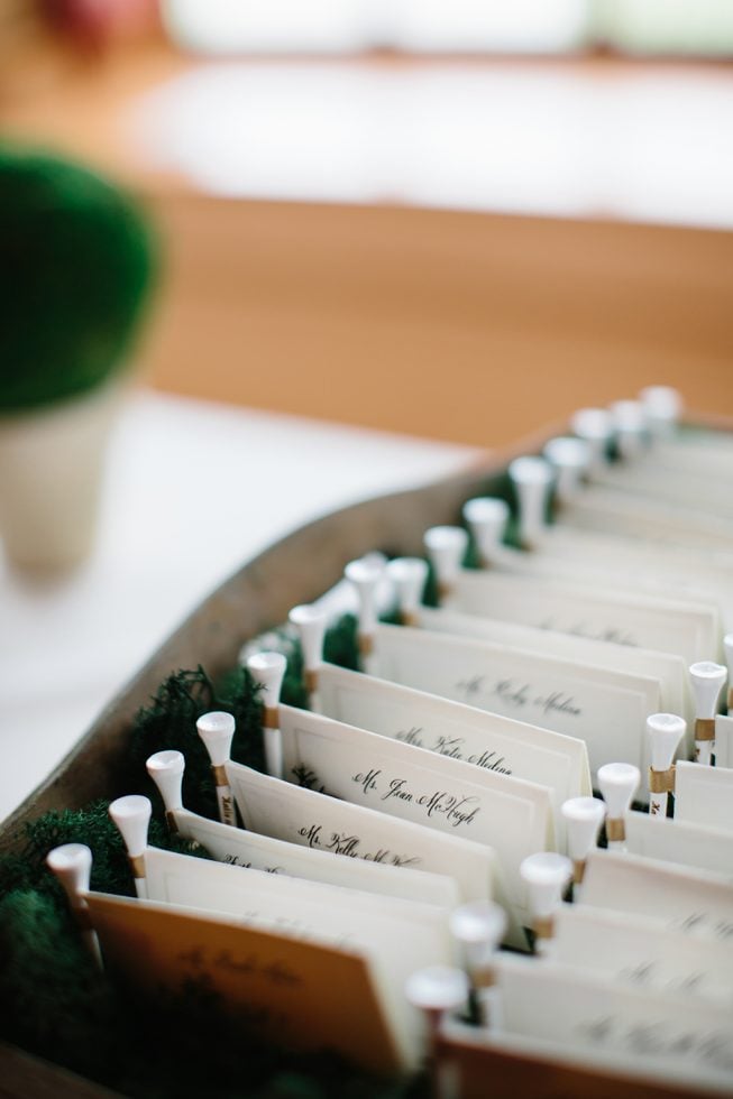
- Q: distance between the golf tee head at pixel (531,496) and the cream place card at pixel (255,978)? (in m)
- approximately 0.200m
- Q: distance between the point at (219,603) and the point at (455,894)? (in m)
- approximately 0.145m
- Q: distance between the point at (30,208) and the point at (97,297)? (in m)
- approximately 0.036m
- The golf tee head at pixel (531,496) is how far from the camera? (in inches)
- approximately 20.9in
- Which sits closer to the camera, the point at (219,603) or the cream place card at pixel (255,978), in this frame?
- the cream place card at pixel (255,978)
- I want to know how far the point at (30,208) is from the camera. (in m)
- approximately 0.590m
